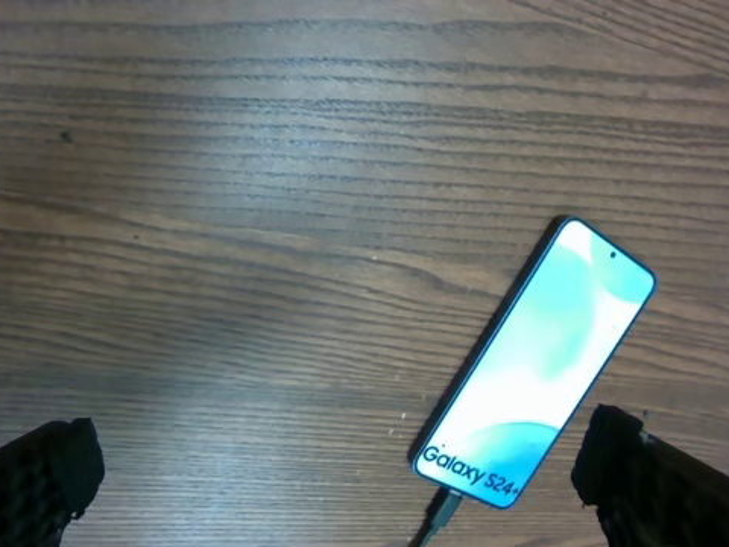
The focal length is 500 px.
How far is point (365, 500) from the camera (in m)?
0.267
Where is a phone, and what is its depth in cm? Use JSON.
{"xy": [585, 286], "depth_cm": 25.7}
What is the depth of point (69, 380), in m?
0.213
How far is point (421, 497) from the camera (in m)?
0.275
